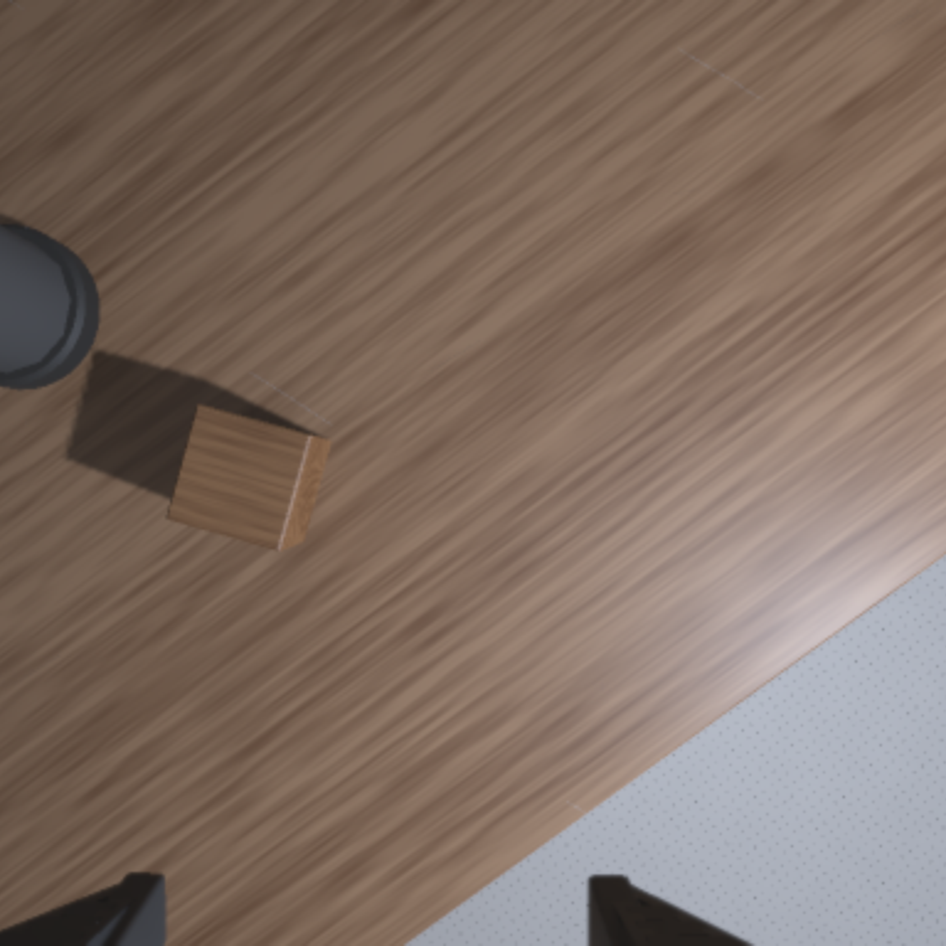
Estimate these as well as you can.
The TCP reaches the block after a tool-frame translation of 82 mm left, 62 mm up and 242 mm forward.
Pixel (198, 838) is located 353 mm from the end effector's fingertips.
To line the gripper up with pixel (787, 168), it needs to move 202 mm right.
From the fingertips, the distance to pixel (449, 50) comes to 429 mm.
